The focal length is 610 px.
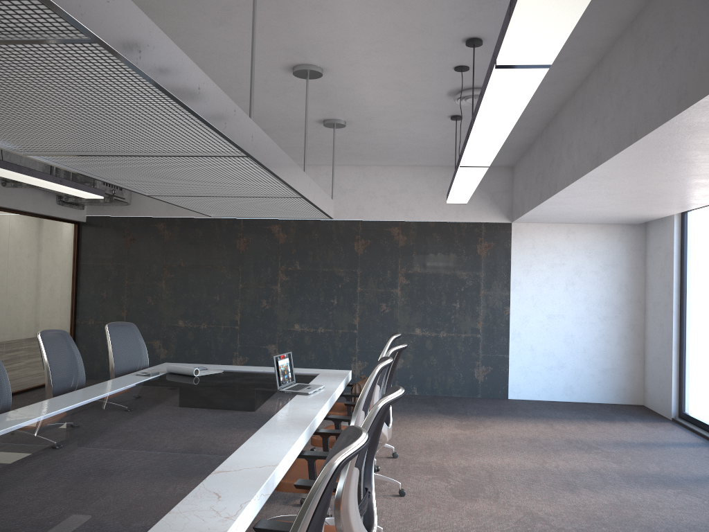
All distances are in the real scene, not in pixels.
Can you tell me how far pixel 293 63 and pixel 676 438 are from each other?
5.66m

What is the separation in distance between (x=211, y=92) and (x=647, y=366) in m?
7.79

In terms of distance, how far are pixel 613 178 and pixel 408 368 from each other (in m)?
4.67

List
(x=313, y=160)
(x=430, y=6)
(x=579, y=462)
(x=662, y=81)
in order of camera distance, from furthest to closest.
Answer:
(x=313, y=160) > (x=579, y=462) > (x=430, y=6) > (x=662, y=81)

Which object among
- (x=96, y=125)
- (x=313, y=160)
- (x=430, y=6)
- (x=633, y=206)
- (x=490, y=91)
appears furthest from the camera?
(x=313, y=160)

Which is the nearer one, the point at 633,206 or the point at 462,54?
the point at 462,54

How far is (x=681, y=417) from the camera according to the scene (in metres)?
7.57

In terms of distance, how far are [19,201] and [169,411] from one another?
17.7 feet

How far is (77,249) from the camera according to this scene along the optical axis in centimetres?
951

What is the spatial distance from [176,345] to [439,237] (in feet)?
14.0

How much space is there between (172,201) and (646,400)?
687 centimetres

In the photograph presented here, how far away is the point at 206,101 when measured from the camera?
2.64 m

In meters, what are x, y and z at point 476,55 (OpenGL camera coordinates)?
(0.92, 1.59, -4.63)

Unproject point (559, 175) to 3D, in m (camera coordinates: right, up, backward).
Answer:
(1.98, 0.88, -5.95)

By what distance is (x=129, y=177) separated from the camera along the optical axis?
435 cm

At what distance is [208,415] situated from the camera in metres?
3.88

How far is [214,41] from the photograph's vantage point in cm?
451

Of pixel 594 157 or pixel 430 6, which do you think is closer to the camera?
pixel 430 6

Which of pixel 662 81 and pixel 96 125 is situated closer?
pixel 96 125

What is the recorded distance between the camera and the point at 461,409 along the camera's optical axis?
8.02m

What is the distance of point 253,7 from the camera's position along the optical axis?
3.40 metres

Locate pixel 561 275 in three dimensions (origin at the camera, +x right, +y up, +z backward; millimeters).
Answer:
(2974, -134, -8807)

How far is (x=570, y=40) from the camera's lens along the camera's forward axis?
14.1 feet
